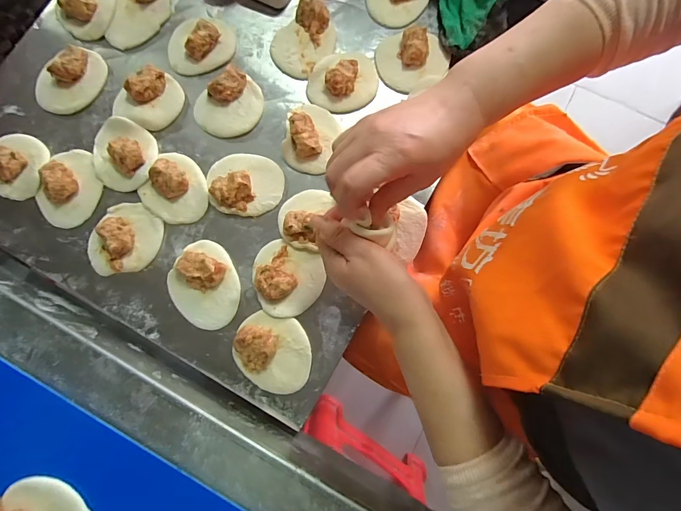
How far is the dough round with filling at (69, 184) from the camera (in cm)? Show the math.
Edge pixels: (70, 150), (70, 229)
True size ≈ 9.8 cm
Size in the image = 229 - 150 = 79 px
Focal length ≈ 360 px
Distance from the camera = focal length · true size / size in the image = 360 · 9.8 / 79 = 44.7 cm
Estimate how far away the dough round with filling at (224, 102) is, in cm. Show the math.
Edge pixels: (251, 78), (207, 132)
True size ≈ 9.1 cm
Size in the image = √((251 - 207)² + (132 - 78)²) = 70 px
Distance from the camera = focal length · true size / size in the image = 360 · 9.1 / 70 = 46.8 cm
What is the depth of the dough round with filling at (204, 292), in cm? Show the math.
Edge pixels: (203, 239), (203, 330)
True size ≈ 10.7 cm
Size in the image = 330 - 239 = 91 px
Distance from the camera = focal length · true size / size in the image = 360 · 10.7 / 91 = 42.3 cm
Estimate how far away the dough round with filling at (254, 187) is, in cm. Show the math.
Edge pixels: (206, 182), (285, 182)
True size ≈ 9.8 cm
Size in the image = 285 - 206 = 79 px
Distance from the camera = focal length · true size / size in the image = 360 · 9.8 / 79 = 44.7 cm
